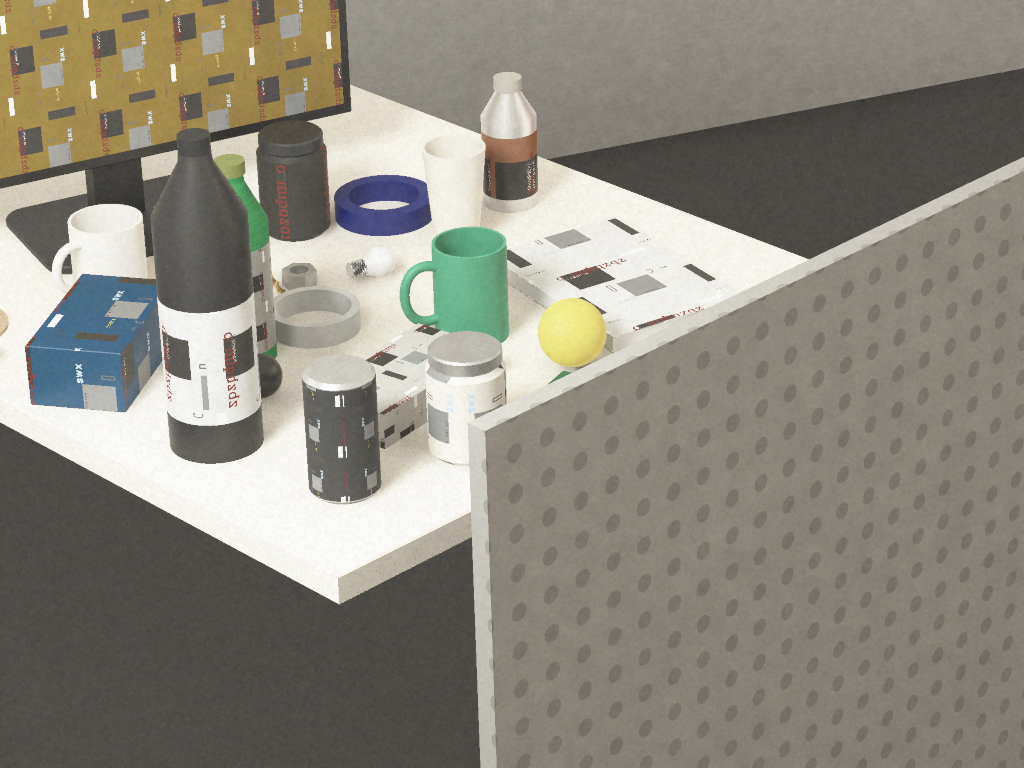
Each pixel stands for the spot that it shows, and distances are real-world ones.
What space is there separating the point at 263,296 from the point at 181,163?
0.905 ft

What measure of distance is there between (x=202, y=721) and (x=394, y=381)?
1.374 m

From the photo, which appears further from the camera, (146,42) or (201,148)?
(146,42)

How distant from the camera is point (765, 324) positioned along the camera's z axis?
2.799m

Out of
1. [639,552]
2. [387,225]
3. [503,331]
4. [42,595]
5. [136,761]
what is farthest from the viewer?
[42,595]

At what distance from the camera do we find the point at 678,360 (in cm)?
273.0

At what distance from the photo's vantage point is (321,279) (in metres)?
3.354

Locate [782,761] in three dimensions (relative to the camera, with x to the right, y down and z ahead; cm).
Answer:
(25.2, 35.1, 303.2)

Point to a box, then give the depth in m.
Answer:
(96, 345), 3.091 m

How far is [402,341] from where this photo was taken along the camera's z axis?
314.1 cm

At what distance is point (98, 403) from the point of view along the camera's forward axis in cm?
310.5

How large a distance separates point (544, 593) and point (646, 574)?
127 millimetres

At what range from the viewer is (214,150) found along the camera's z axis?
3.660m

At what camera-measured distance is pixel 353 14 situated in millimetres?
5682

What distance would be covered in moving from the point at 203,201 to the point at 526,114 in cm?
63.1

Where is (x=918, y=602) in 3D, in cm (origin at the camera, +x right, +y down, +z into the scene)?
(38.8, 20.9, 311.0)

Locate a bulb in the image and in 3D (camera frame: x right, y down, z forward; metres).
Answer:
[372,264], at (-0.143, -0.122, 3.335)

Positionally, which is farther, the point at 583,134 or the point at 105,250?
the point at 583,134

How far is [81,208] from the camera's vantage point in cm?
350.4
